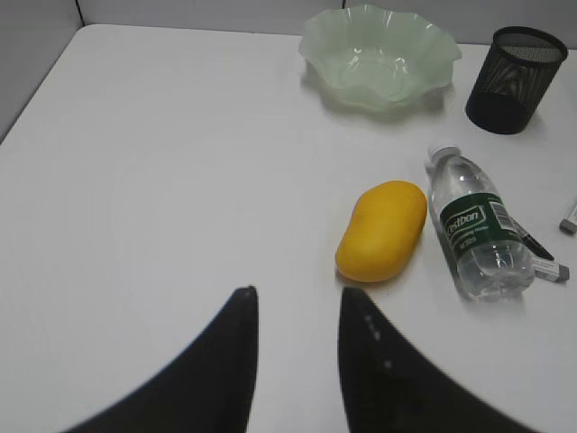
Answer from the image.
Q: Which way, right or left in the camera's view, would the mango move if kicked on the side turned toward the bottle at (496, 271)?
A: left
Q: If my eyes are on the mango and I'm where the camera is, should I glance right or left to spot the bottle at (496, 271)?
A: right
